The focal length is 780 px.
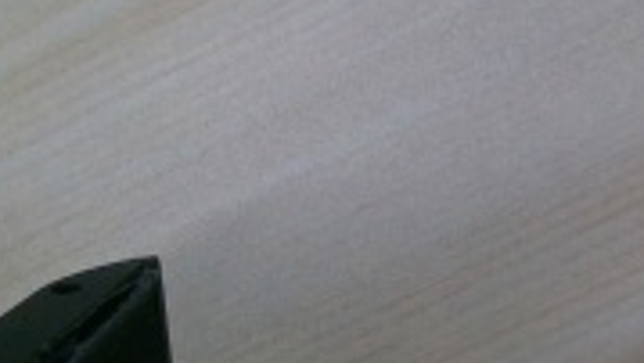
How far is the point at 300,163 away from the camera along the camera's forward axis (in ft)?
0.44

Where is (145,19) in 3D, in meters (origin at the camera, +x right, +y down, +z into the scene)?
(-0.030, -0.028, 0.149)

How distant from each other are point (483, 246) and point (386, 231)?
1.6cm

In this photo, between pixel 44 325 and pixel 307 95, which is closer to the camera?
pixel 44 325

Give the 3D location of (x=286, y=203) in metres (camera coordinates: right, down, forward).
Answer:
(-0.005, 0.004, 0.134)

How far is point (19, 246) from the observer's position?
0.14 m

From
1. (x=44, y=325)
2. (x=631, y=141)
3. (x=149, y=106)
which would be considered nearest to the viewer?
(x=44, y=325)

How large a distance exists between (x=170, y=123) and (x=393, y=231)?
4.3 centimetres

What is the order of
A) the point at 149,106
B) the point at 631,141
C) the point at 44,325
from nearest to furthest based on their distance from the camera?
1. the point at 44,325
2. the point at 631,141
3. the point at 149,106

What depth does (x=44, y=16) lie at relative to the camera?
0.504ft

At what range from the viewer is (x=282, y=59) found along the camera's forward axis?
14.0 cm

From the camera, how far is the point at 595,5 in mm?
128

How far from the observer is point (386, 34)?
0.14 meters

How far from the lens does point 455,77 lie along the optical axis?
13.2 cm

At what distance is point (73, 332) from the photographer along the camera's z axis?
0.261 ft

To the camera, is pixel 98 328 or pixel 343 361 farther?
pixel 343 361

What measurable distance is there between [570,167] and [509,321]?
0.089 ft

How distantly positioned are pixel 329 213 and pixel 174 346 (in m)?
0.03

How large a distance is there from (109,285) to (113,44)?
71 mm

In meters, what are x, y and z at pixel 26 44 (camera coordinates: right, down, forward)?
(-0.050, -0.024, 0.153)

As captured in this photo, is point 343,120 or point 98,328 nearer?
point 98,328

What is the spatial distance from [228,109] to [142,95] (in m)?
0.02

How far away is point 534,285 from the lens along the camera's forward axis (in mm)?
120
